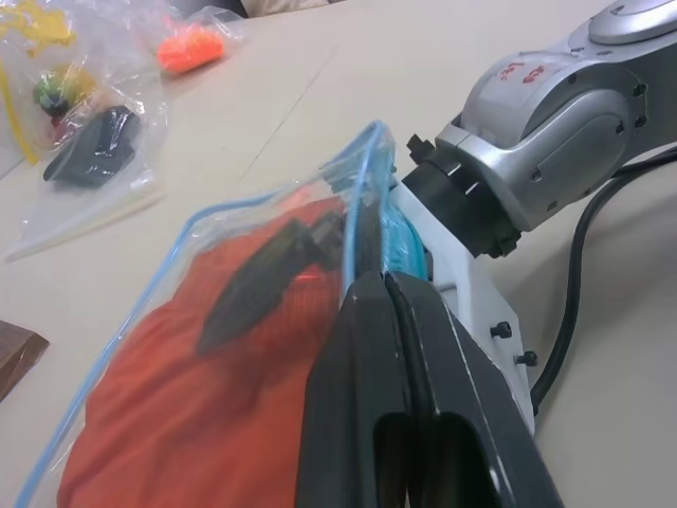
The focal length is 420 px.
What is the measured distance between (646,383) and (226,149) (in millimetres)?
419

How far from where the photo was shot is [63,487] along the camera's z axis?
7.78 inches

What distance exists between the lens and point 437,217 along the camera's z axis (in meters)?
0.169

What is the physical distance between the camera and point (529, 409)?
0.545 feet

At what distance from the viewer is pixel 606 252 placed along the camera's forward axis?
243mm

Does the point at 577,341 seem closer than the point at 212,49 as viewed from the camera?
Yes

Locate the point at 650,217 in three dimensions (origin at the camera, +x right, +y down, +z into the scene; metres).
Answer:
(0.189, -0.023, 0.250)

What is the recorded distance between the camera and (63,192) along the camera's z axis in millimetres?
500

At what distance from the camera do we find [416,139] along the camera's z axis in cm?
20.4

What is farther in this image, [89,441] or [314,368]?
[89,441]

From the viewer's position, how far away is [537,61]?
0.531 ft

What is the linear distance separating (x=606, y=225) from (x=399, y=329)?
24.2 cm

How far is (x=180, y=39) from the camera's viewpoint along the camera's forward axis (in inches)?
24.08

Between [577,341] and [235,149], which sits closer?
[577,341]

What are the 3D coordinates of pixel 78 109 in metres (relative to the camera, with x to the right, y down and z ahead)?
(-0.366, -0.207, 0.582)

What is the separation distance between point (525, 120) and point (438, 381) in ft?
0.415

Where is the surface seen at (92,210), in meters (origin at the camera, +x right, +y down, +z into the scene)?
(-0.268, -0.050, 0.451)

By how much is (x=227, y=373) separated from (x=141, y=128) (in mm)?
455

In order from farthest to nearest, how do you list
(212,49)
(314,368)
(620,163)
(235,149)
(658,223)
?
(212,49), (235,149), (658,223), (620,163), (314,368)

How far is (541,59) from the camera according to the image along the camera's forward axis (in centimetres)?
16.3

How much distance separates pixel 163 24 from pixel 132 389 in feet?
1.949

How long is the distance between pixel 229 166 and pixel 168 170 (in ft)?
0.256

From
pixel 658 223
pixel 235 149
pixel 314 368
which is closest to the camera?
pixel 314 368
